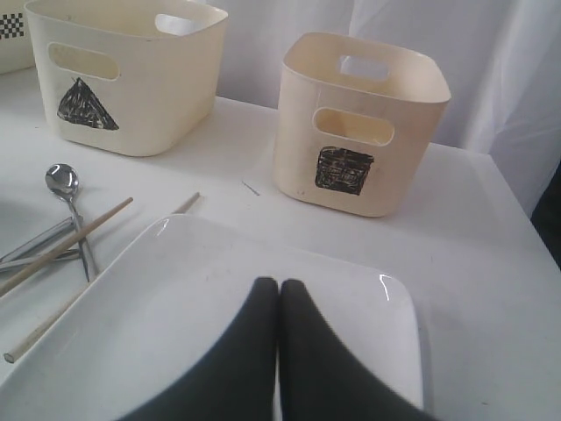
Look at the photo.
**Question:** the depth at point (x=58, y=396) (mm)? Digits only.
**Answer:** 262

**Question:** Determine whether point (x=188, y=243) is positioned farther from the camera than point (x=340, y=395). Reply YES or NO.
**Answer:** YES

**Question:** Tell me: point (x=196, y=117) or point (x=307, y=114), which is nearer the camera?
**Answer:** point (x=307, y=114)

